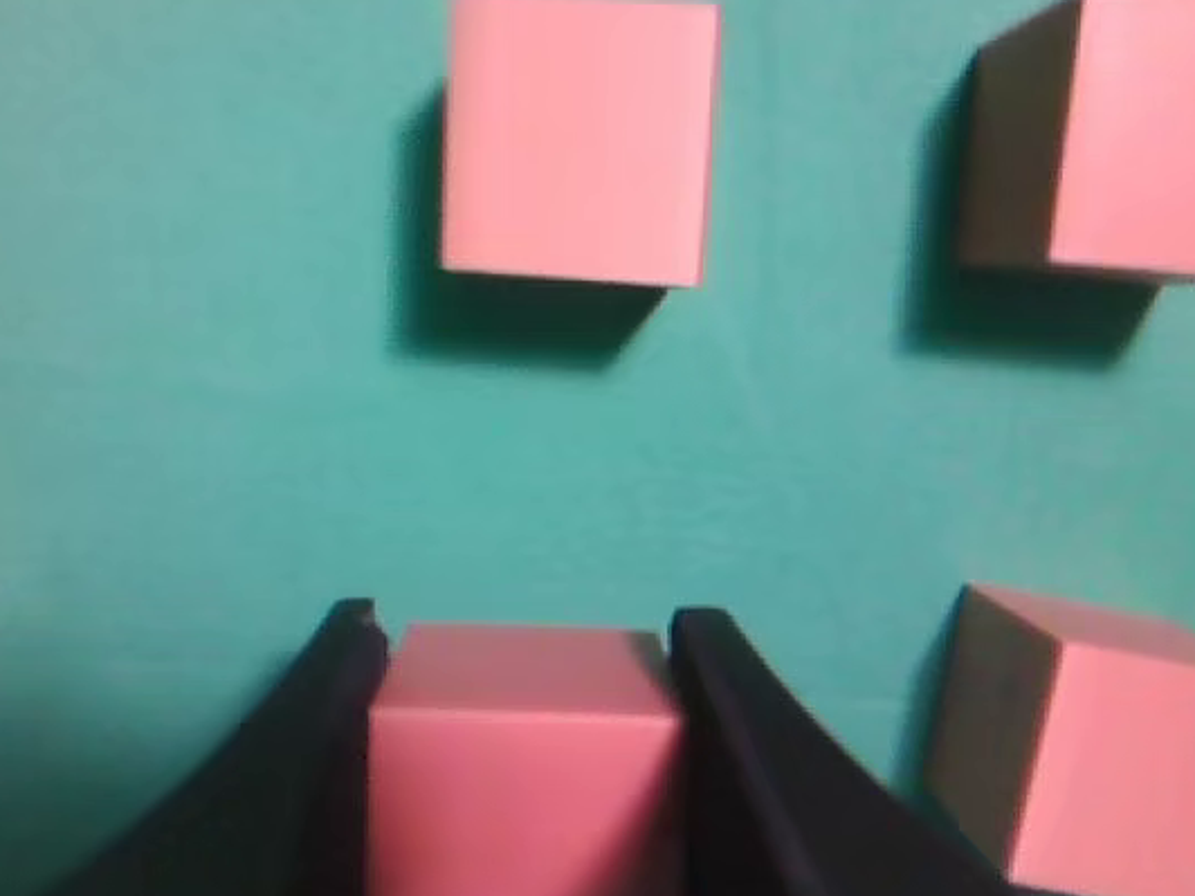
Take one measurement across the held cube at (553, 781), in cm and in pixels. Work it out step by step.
Actual span: about 2.9 cm
Edges: (367, 781), (677, 781)
Span in the image = 677 - 367 = 310 px
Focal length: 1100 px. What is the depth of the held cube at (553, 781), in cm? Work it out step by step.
Distance from the camera = focal length * actual span / span in the image = 1100 * 2.9 / 310 = 10.3 cm
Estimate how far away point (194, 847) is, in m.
0.073
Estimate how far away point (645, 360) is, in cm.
17.3
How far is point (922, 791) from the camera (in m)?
0.177
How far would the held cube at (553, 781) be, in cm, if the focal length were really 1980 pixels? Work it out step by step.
Distance from the camera = focal length * actual span / span in the image = 1980 * 2.9 / 310 = 18.5 cm
